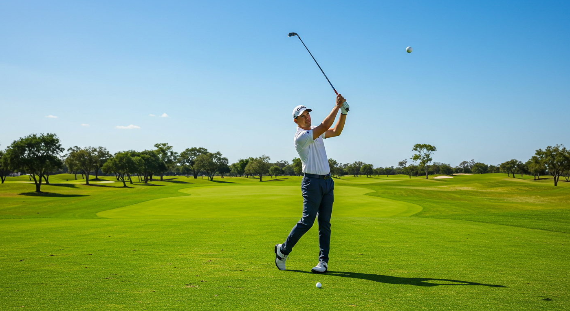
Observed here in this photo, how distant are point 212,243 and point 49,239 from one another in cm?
424

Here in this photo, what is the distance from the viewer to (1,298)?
3766 millimetres

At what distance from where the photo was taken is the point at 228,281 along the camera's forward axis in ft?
14.6

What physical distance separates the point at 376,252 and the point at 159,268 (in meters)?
4.15

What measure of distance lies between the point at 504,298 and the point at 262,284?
293 centimetres

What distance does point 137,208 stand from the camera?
69.0ft

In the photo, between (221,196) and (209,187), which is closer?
(221,196)

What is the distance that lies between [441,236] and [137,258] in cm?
759

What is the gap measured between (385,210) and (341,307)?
17197 millimetres

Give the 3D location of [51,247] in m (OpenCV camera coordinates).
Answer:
(-5.08, 2.01, 6.97)

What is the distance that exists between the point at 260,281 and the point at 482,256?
4.62 metres

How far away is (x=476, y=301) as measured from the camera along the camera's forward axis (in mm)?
3691

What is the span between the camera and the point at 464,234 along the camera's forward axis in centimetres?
921

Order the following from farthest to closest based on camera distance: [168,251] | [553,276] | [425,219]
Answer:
1. [425,219]
2. [168,251]
3. [553,276]

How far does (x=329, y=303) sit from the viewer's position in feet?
11.8

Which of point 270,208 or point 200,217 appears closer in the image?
point 200,217

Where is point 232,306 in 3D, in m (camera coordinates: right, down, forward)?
(-0.56, 1.62, 3.43)

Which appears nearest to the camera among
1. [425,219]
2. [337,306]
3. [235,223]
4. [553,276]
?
[337,306]

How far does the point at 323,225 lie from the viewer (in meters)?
5.56

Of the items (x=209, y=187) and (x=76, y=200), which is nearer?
(x=76, y=200)

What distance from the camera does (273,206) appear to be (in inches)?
825

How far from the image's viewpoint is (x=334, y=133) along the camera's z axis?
5.76 meters

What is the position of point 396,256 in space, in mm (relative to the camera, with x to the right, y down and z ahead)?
(2149, 1963, 6181)
